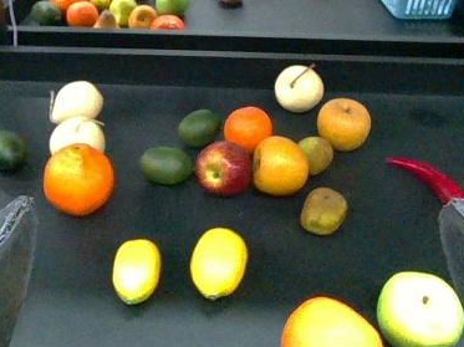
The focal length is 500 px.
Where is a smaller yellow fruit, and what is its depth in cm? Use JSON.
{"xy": [138, 269], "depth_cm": 57.3}
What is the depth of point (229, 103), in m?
0.970
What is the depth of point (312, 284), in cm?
60.1
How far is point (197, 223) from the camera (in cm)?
68.7
